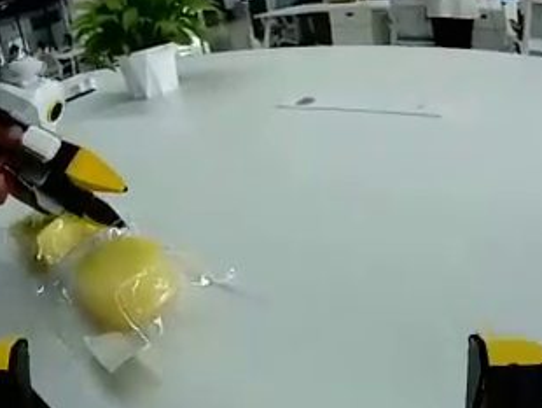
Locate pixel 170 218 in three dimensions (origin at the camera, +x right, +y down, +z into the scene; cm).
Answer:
(-10.8, 1.6, 38.8)

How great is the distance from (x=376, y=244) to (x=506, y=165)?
21.3 centimetres

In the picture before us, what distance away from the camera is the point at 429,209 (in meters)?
0.33

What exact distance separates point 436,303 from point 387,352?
2.16 inches

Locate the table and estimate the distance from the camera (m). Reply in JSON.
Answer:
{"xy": [422, 240], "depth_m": 0.297}

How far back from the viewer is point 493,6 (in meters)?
2.27

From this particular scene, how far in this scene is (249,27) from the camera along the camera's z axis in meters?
5.25

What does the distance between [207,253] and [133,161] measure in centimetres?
28.3

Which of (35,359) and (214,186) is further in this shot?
(214,186)

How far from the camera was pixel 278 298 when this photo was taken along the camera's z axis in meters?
0.27

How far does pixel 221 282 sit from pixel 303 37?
13.407ft

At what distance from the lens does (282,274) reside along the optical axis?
11.55 inches

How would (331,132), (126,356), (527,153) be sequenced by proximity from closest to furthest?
(126,356), (527,153), (331,132)

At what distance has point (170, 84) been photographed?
0.89 meters

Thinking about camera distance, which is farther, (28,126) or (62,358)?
(28,126)

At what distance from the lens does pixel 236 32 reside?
541.2 cm

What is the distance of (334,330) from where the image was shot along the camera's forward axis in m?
0.24

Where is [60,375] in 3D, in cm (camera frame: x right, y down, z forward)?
(-15.5, 13.2, 22.2)
